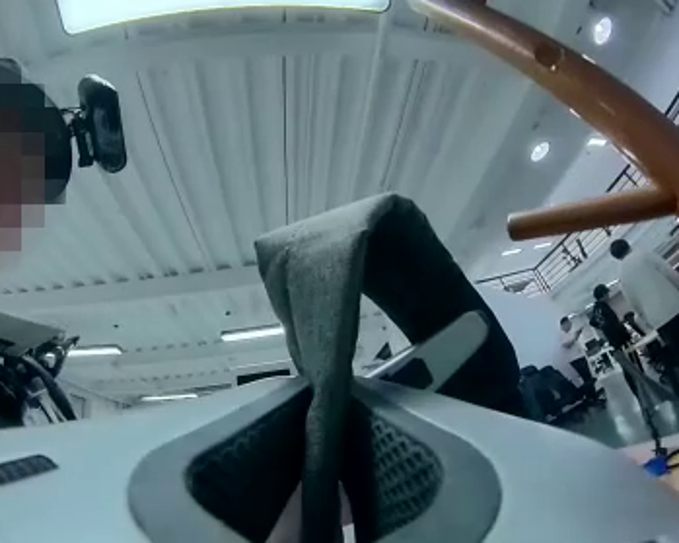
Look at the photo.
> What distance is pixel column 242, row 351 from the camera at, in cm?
I'd estimate 393.1 centimeters.
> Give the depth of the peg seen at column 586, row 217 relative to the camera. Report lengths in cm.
That's 13.3 centimeters.
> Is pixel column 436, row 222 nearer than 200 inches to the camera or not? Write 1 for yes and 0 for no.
1
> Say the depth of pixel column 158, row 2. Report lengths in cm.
It's 65.5 centimeters away.
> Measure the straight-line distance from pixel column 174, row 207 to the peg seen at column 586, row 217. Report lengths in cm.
Approximately 213.6 centimeters.
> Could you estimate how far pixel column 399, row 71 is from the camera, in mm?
1398 millimeters.
